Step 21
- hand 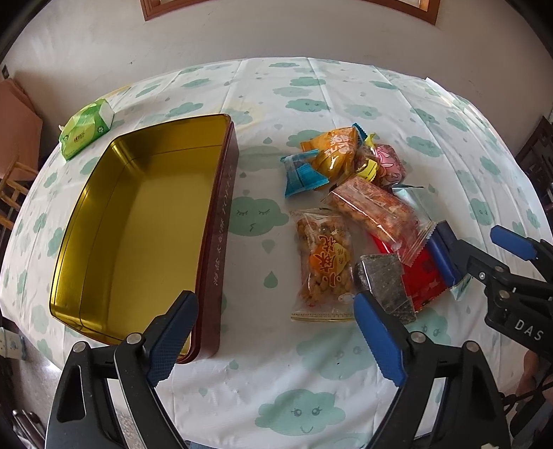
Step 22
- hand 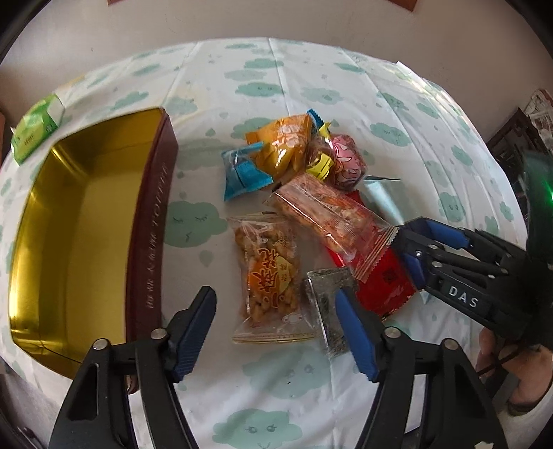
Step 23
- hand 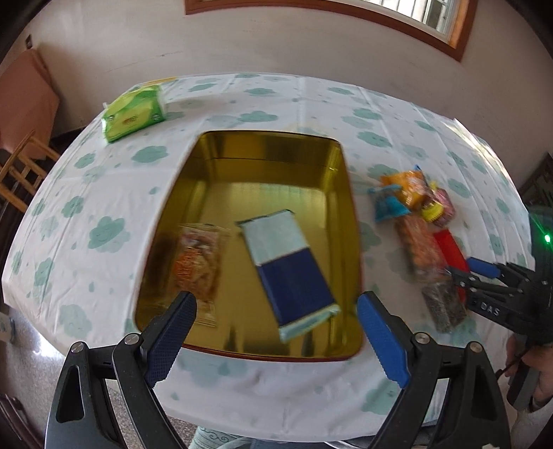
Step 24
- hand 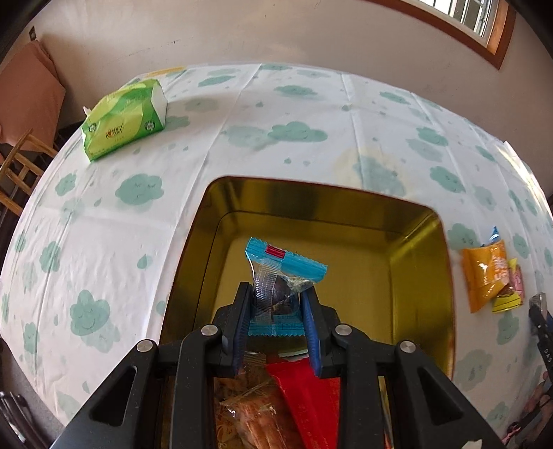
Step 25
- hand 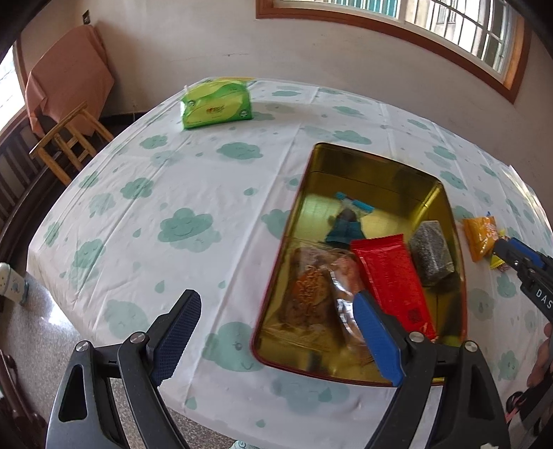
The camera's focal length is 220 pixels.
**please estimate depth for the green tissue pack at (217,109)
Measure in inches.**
Depth: 13.4 inches.

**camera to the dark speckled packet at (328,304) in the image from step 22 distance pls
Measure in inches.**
5.2 inches.

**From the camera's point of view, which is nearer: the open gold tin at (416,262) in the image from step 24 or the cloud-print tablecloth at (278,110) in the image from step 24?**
The open gold tin, by the look of it.

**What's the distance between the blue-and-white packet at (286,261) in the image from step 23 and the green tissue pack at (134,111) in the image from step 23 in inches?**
Best guess: 15.4 inches.

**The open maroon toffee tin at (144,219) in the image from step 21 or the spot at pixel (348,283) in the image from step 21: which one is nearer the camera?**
The closer one is the spot at pixel (348,283) in the image from step 21.

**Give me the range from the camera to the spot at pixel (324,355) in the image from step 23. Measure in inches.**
Roughly 6.5 inches.

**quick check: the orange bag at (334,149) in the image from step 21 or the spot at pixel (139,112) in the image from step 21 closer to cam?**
The orange bag at (334,149) in the image from step 21.

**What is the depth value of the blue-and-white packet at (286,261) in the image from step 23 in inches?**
Around 7.6 inches.

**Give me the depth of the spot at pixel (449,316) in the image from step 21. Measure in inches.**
Estimated at 5.7 inches.

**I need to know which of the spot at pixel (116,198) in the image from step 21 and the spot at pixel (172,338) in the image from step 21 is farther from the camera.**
The spot at pixel (116,198) in the image from step 21 is the more distant one.

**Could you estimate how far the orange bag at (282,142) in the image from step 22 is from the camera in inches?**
It's 7.0 inches away.

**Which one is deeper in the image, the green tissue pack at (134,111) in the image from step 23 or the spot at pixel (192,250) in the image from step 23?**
The farther one is the green tissue pack at (134,111) in the image from step 23.

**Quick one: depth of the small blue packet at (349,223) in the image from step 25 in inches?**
It's 8.2 inches away.

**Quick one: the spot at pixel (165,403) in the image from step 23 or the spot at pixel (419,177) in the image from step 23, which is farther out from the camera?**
Farther: the spot at pixel (419,177) in the image from step 23

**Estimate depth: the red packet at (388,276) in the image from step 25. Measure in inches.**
I'd say 6.5 inches.

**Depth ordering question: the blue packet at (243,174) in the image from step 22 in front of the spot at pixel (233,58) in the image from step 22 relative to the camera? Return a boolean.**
true

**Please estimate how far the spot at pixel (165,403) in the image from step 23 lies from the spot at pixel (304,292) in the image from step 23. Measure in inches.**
The distance is about 6.8 inches.

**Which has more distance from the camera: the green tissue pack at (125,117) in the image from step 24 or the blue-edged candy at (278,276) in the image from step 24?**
the green tissue pack

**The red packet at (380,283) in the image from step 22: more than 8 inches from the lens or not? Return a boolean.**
false

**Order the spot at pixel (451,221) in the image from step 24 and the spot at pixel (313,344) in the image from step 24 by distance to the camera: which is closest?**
The spot at pixel (313,344) in the image from step 24 is closer to the camera.

